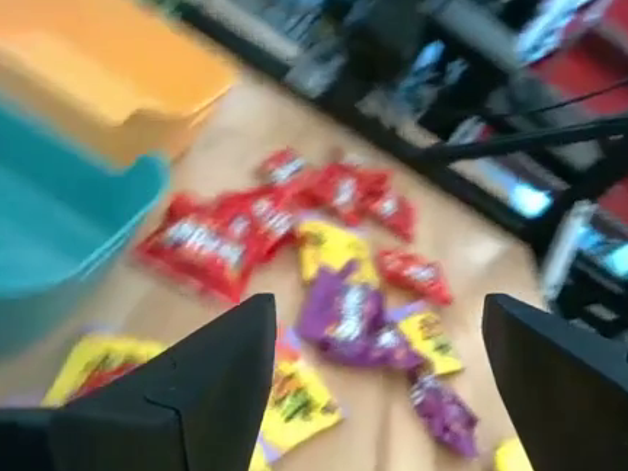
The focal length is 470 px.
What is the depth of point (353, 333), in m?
0.366
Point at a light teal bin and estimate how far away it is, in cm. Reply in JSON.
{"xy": [5, 217], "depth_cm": 28.8}
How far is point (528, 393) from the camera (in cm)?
8.5
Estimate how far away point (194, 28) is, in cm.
62.8
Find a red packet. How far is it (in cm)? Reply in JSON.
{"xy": [415, 274], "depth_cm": 47.5}
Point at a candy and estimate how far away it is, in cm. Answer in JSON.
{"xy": [417, 323], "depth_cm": 41.6}
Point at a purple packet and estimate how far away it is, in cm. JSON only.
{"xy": [451, 420], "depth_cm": 35.8}
